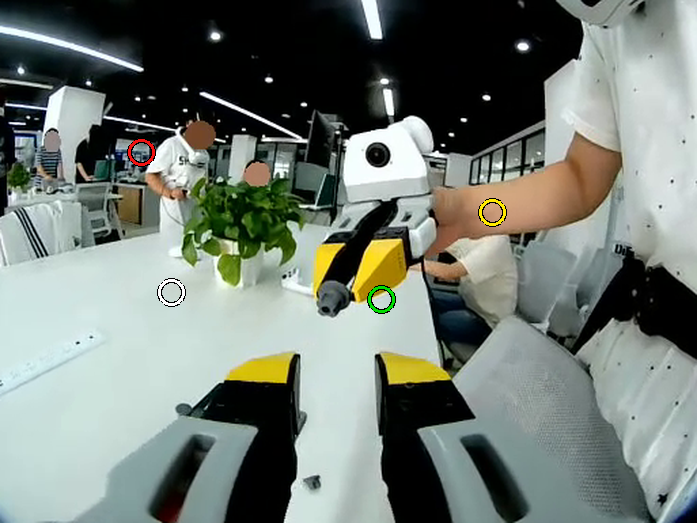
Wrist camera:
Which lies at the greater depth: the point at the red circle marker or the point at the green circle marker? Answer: The point at the red circle marker
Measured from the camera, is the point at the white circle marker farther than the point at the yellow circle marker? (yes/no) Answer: Yes
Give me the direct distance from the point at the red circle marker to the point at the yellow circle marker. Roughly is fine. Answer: 687 centimeters
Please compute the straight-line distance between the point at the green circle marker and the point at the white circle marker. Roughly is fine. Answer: 56 centimeters
